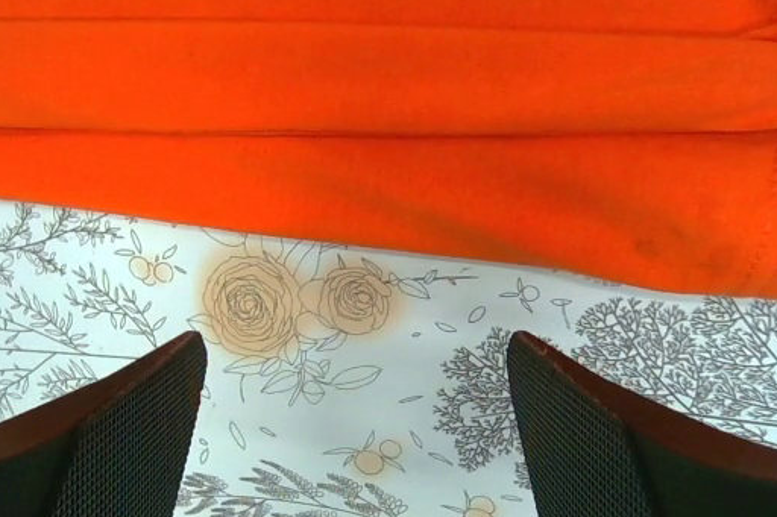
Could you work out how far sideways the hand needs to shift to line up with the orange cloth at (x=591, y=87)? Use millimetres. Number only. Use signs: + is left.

-71

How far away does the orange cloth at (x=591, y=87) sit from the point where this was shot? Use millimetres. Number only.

179

